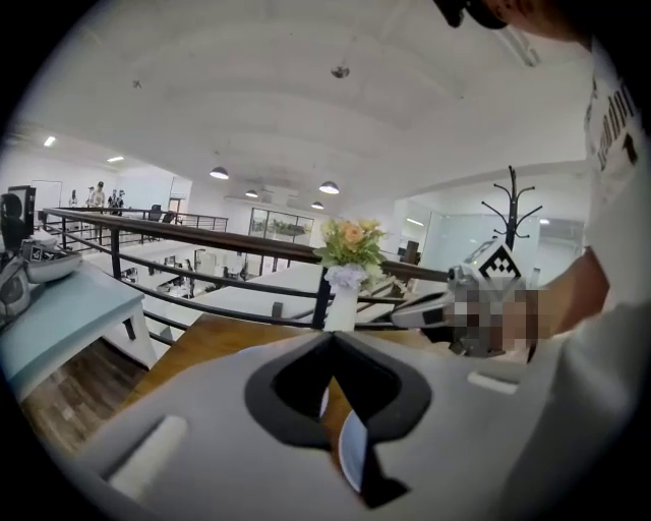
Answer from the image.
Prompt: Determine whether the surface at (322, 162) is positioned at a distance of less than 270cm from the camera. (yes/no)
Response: no

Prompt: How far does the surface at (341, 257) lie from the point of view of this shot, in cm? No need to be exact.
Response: Around 38cm.

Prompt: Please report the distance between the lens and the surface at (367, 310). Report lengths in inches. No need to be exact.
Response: Around 101in.

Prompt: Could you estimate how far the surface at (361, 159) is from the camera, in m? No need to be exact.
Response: Depth: 3.79m.

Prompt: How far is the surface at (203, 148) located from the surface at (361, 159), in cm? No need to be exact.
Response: approx 464cm

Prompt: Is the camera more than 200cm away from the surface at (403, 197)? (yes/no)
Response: yes

